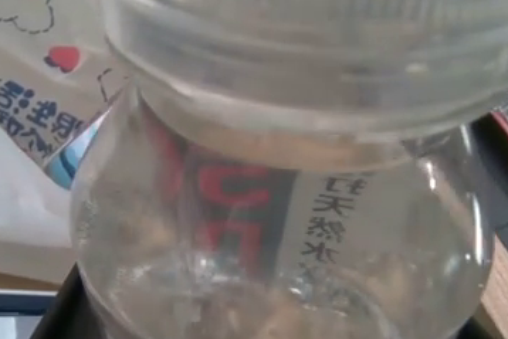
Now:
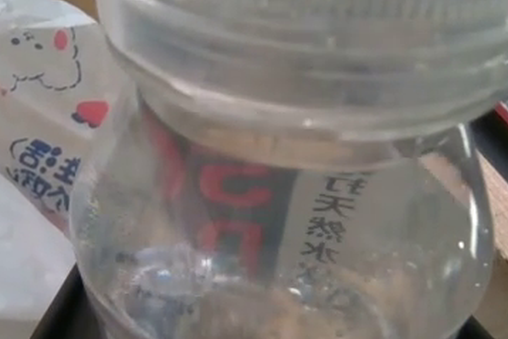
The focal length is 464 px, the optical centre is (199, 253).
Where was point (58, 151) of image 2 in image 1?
[31, 93]
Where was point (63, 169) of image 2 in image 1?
[35, 111]
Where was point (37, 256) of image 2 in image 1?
[11, 181]
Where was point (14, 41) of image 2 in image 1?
out of view
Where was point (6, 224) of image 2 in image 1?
out of view
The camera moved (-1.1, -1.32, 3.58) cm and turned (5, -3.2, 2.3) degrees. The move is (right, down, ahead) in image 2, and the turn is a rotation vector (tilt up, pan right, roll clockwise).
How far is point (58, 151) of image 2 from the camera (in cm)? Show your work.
In image 1: (31, 93)
Lens distortion: small
Without the rotation = (31, 93) rotated by (-5, 3.2, -2.3) degrees = (58, 146)
Shift in y = 146 - 151 = -5 px, too small to triangulate
Depth ≈ 34.0 cm
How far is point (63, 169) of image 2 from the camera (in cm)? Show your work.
In image 1: (35, 111)
Lens distortion: small
Without the rotation = (35, 111) rotated by (-5, 3.2, -2.3) degrees = (62, 162)
Shift in y = 162 - 169 = -7 px, too small to triangulate
Depth ≈ 35.0 cm
